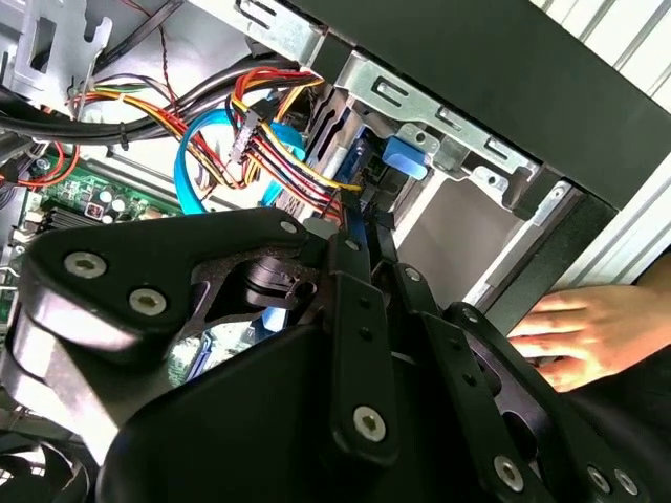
the surface at (462, 222) camera depth: 0.241 metres
deeper object, the surface at (58, 75) vs the surface at (265, 214): the surface at (58, 75)
front-most of the surface at (519, 281), the surface at (376, 67): the surface at (376, 67)
the surface at (507, 369) depth: 0.105 metres
